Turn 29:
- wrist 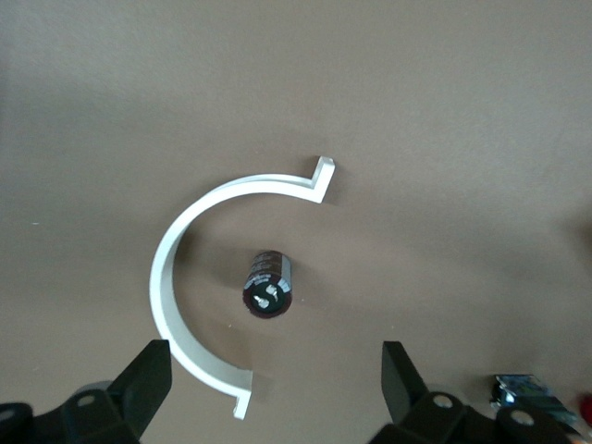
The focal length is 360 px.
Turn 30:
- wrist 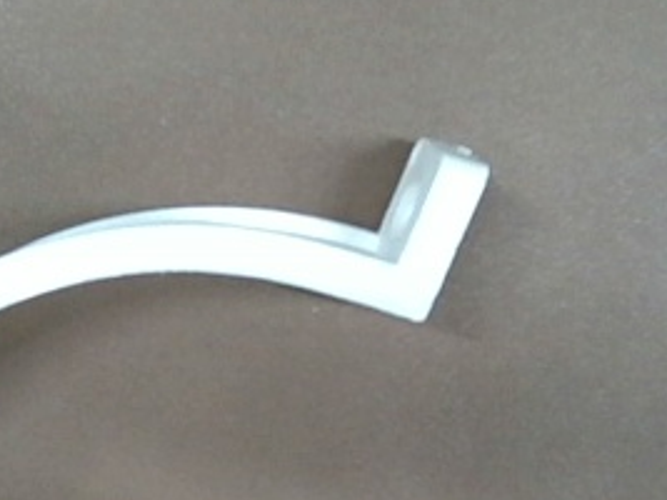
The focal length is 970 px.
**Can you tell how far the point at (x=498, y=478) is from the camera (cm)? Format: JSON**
{"result_cm": 17.1}

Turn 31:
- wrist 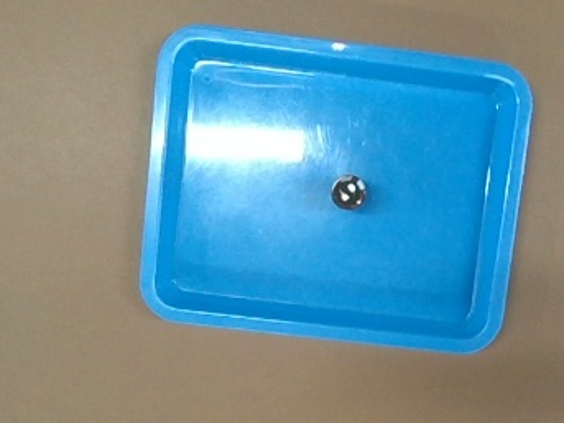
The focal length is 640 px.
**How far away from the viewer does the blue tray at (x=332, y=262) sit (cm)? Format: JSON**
{"result_cm": 60.3}

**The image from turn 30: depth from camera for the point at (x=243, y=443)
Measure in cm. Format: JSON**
{"result_cm": 16.7}

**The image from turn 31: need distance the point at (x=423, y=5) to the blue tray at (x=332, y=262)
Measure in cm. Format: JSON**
{"result_cm": 25.1}

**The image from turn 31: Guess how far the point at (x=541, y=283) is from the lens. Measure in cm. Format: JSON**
{"result_cm": 58.4}

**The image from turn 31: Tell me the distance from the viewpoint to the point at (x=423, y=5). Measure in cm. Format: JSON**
{"result_cm": 59.1}

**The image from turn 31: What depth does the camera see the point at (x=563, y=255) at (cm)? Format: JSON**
{"result_cm": 58.1}

